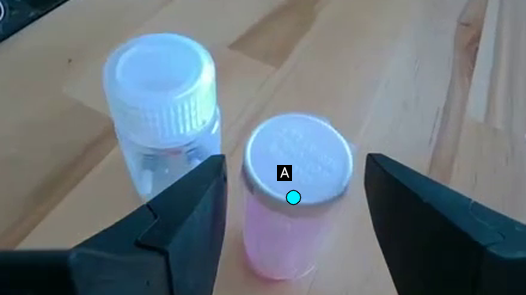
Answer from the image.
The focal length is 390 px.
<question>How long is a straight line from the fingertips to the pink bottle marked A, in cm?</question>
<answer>2.3</answer>
